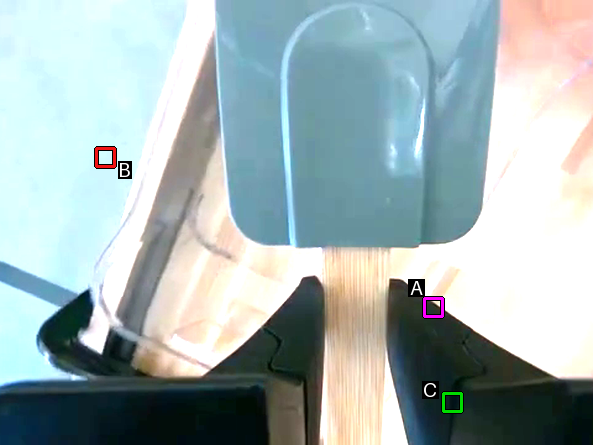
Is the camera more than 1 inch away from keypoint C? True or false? true
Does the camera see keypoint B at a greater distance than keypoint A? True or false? true
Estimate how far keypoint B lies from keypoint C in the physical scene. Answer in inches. 50.7 inches
